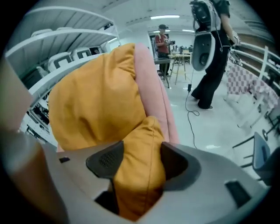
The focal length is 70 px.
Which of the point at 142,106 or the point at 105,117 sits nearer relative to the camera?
the point at 105,117

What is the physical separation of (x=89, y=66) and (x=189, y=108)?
4.512 ft

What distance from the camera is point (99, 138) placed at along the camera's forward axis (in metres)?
0.163

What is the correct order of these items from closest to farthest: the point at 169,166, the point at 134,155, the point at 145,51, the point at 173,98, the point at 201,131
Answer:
1. the point at 169,166
2. the point at 134,155
3. the point at 145,51
4. the point at 201,131
5. the point at 173,98

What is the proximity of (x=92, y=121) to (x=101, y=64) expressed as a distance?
0.148 meters

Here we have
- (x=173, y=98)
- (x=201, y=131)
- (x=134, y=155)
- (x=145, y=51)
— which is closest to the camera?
(x=134, y=155)

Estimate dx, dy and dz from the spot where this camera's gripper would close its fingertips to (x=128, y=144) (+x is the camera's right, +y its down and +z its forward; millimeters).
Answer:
(-18, 10, 7)

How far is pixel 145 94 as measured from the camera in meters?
0.178

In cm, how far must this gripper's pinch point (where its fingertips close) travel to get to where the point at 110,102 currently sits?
10.0

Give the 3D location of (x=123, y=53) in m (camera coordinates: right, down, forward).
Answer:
(-0.054, -0.168, 0.153)

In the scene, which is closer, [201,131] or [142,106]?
[142,106]

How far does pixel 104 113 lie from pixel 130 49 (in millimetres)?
205

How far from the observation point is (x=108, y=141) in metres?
0.169

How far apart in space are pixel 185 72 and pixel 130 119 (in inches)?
85.13

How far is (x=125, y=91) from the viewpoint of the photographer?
0.142m

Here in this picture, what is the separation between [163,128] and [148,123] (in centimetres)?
6.3

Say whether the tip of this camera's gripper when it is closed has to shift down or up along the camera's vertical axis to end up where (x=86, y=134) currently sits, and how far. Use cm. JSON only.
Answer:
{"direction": "down", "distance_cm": 2.2}

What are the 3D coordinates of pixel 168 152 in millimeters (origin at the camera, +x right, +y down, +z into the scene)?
(32, 51, 71)

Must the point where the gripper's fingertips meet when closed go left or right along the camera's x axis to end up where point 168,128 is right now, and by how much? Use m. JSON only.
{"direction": "right", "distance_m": 0.074}

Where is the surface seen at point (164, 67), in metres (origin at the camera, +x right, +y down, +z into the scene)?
(0.546, -1.057, 1.385)

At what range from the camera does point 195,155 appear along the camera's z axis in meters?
0.043

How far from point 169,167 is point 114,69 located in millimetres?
220

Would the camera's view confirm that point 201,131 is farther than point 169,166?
Yes

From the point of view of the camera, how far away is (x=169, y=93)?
1416 millimetres

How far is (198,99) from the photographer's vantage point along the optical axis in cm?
110.7

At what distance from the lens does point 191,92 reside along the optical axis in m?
1.296

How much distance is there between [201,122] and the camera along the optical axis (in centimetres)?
85.0
